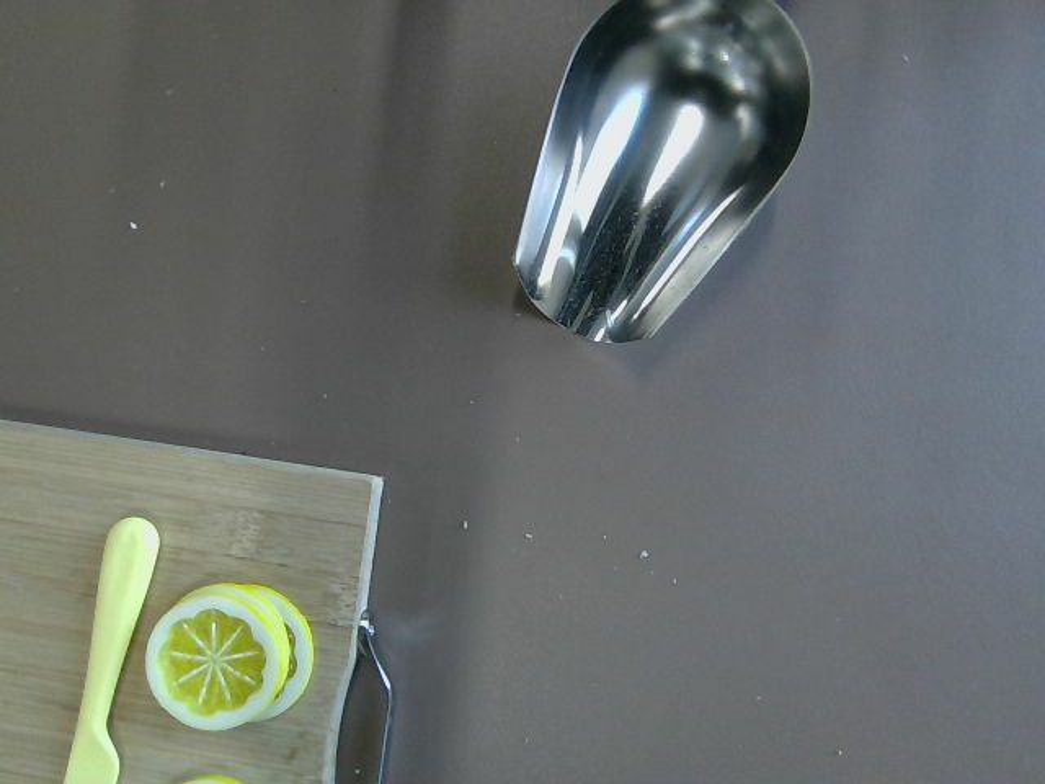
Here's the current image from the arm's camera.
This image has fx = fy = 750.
What does the handle located at (x=133, y=543) measure across, in m?
~0.017 meters
Longest visible extent of the handle located at (x=133, y=543), in m?
~0.091 meters
Report the depth value at the handle located at (x=133, y=543). Give it in m.
~0.323 meters
